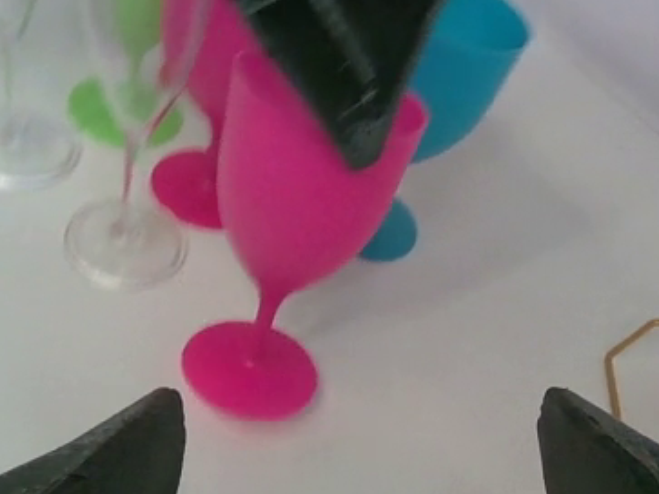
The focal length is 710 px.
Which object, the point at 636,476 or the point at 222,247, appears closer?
the point at 636,476

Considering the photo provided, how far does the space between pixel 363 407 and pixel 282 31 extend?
0.240 meters

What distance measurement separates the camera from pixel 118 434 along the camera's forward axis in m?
0.112

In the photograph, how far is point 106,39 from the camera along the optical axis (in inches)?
13.18

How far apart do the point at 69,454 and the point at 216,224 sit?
36.0 centimetres

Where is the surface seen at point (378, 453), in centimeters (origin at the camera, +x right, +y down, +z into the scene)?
(2.7, 11.4, 38.3)

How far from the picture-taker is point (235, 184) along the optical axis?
29.4 cm

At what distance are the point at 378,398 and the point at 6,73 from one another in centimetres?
33.0

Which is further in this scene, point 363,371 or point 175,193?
point 175,193

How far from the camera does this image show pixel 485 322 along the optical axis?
0.471 metres

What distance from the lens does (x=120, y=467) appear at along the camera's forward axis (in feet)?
0.355

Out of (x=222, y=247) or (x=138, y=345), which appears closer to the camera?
(x=138, y=345)

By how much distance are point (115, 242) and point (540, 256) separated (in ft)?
0.996

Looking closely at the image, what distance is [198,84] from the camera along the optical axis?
1.274ft

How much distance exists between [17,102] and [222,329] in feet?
0.709

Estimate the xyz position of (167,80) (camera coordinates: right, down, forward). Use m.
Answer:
(-0.078, -0.080, 0.360)

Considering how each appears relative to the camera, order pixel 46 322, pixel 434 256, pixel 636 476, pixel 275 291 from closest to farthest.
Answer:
pixel 636 476, pixel 275 291, pixel 46 322, pixel 434 256

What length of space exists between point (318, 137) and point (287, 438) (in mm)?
183

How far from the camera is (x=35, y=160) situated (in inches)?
17.86

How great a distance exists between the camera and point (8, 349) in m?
0.367

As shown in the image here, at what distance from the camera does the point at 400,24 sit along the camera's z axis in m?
0.223

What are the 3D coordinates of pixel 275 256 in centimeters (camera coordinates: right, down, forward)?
(-2.3, 0.5, 30.3)

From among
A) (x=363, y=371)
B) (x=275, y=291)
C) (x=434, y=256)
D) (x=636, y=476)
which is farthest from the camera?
(x=434, y=256)
